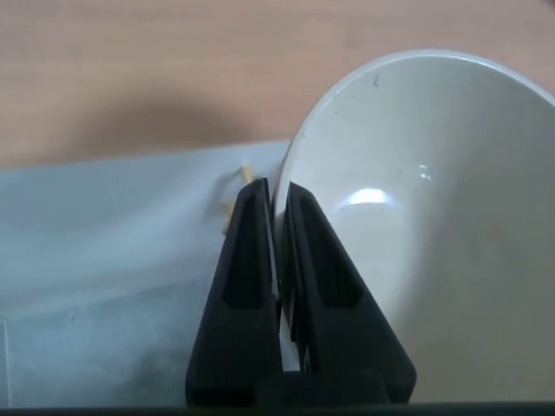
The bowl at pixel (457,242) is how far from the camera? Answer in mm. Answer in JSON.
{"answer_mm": 188}

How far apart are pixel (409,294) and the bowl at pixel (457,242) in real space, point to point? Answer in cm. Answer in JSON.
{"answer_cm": 3.4}

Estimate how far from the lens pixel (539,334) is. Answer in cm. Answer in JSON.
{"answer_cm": 16.2}

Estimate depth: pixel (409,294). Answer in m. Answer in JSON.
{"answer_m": 0.184}

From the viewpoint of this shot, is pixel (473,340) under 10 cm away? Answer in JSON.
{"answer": false}

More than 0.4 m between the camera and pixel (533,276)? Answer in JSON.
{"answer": false}

